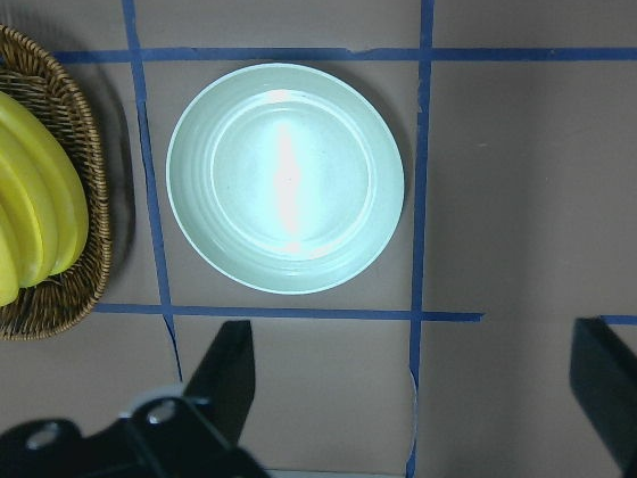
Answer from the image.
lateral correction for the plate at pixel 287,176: Left.
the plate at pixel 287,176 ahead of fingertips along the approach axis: 11.8 in.
